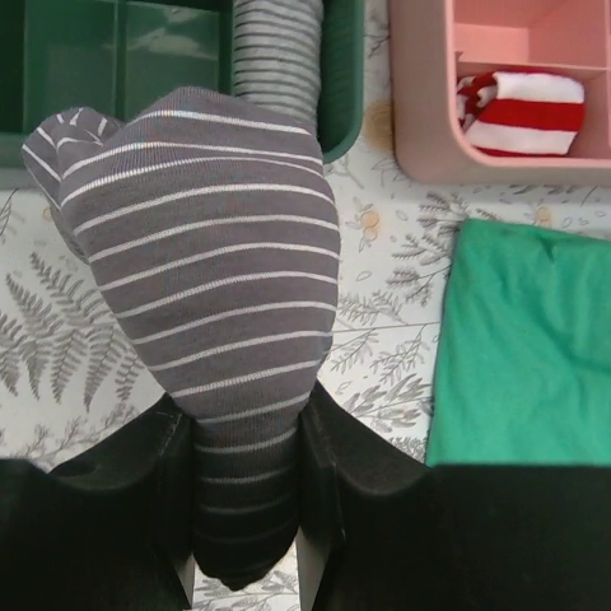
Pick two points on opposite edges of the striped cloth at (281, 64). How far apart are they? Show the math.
Actual span ≈ 4.8 cm
Endpoints: (234, 63), (319, 66)
Span in pixels = sqrt((319 - 234)^2 + (66 - 63)^2) = 85 px
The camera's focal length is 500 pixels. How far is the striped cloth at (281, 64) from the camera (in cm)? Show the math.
Distance = focal length * actual span / span in pixels = 500 * 4.8 / 85 = 28.2 cm
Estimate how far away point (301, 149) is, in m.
0.11
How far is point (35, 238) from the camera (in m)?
0.30
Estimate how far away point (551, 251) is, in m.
0.34
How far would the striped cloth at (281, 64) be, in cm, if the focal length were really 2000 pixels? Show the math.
Distance = focal length * actual span / span in pixels = 2000 * 4.8 / 85 = 112.9 cm
